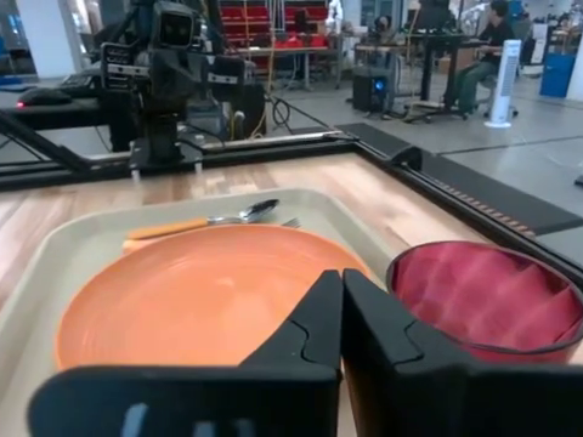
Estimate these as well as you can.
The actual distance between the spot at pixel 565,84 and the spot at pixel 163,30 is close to 628 cm.
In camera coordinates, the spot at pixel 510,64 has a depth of 427 cm.
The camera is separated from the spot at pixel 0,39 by 451 cm.
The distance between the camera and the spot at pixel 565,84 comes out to 522 cm.
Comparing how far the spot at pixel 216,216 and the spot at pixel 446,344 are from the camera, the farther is the spot at pixel 216,216.
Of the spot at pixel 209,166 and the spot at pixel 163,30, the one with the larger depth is the spot at pixel 209,166.
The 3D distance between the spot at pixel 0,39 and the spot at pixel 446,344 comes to 588 cm.
